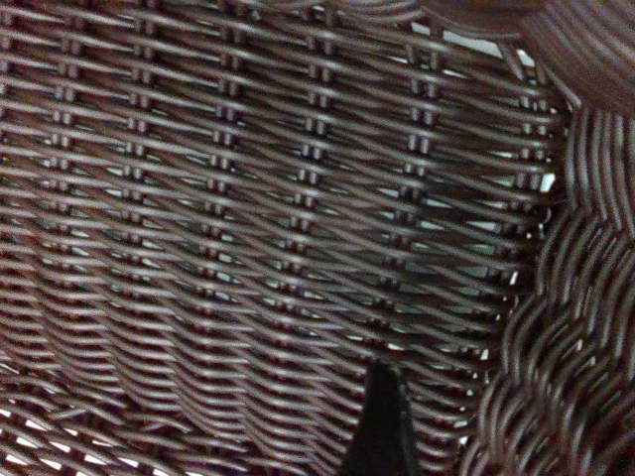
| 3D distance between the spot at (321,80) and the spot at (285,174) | 2.8 cm |
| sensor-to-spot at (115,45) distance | 17.0 cm |
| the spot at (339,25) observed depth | 15.5 cm |
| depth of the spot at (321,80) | 16.0 cm |
